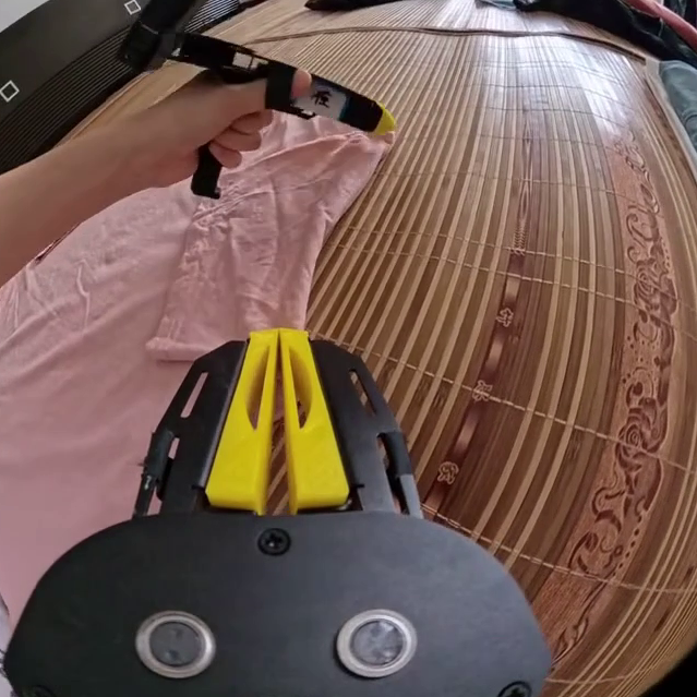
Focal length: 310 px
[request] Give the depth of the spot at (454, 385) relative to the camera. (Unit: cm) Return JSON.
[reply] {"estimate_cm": 17.5}
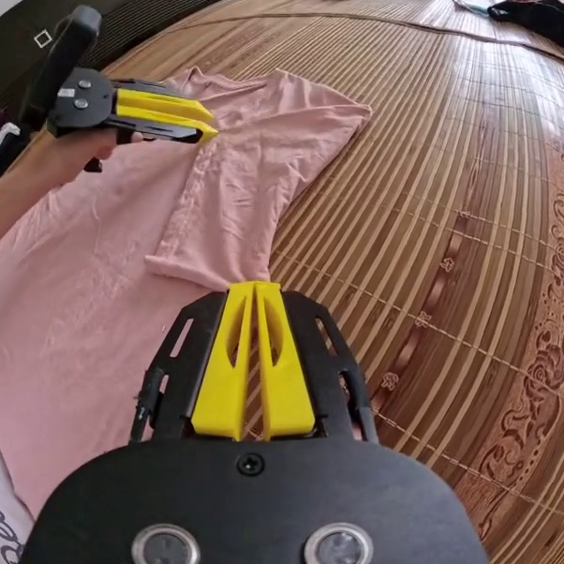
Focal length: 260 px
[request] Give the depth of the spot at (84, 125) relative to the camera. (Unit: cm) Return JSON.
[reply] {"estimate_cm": 15.3}
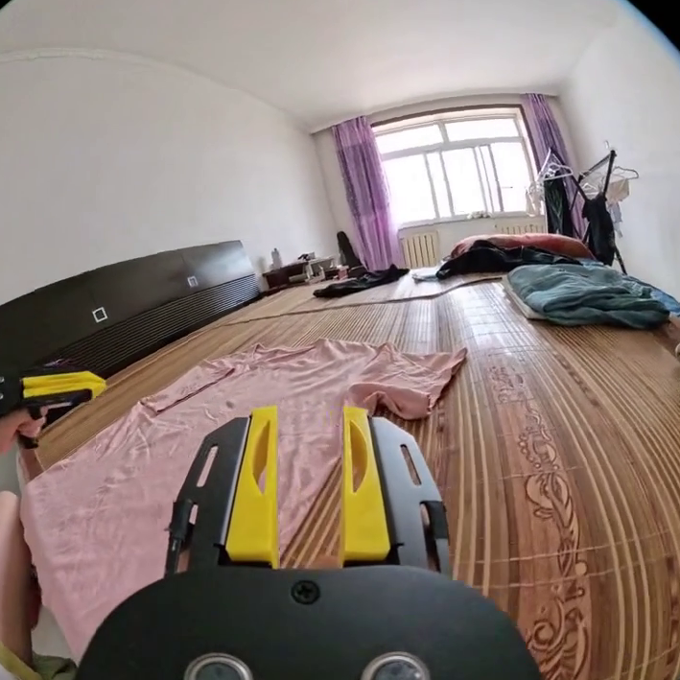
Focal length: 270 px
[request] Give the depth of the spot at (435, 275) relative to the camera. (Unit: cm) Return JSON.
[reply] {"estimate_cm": 127.3}
